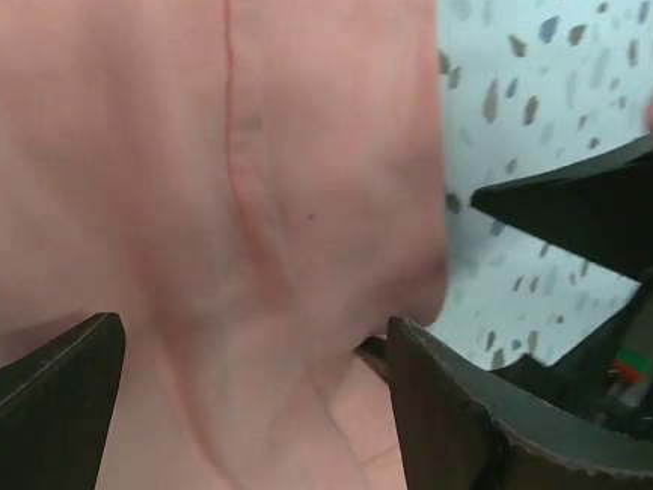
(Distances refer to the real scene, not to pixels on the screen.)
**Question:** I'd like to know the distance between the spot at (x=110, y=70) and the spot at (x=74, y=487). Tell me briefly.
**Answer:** About 9.4 cm, straight-line.

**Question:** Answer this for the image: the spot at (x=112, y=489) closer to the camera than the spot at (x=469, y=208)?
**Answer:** yes

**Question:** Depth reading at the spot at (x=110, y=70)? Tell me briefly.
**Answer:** Depth: 13.9 cm.

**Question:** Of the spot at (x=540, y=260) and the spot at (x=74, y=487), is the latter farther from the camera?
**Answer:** no

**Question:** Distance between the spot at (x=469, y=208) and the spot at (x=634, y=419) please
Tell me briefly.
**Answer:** 16.6 cm or so.

